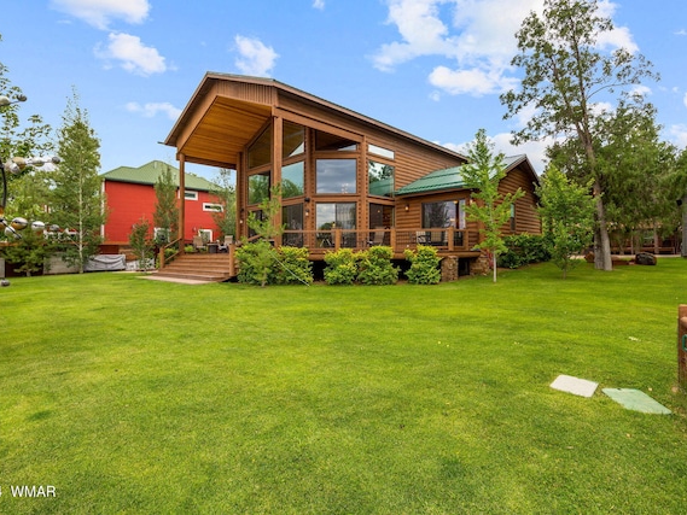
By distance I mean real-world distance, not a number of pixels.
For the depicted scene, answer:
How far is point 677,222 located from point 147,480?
2787 cm

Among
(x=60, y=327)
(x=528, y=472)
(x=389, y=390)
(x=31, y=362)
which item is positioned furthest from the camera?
(x=60, y=327)

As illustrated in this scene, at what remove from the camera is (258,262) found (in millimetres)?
10451

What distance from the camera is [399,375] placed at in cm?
342

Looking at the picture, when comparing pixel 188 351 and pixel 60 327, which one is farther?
pixel 60 327

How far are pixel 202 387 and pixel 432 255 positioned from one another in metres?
9.06

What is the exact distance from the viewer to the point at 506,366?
3.65 m

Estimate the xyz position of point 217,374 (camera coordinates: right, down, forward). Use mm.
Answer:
(-1228, 1146, 3464)

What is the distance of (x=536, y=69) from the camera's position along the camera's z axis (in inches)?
598

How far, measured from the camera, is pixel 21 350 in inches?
169

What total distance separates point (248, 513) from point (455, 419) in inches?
60.7

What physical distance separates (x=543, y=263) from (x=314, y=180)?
11443 millimetres

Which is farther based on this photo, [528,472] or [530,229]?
[530,229]

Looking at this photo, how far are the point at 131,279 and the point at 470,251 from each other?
12532mm

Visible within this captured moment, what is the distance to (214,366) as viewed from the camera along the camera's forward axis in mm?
3712

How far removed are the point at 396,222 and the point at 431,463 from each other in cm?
1378

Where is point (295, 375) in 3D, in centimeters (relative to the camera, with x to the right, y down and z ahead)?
(-47, 115, 343)

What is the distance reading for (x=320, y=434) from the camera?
2354mm

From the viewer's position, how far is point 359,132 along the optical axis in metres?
13.8

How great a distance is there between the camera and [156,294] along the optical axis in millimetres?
8885

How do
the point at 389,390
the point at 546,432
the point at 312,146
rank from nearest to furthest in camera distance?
the point at 546,432
the point at 389,390
the point at 312,146

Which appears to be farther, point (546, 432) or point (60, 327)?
point (60, 327)

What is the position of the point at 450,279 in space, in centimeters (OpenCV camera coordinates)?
(356, 72, 1169)
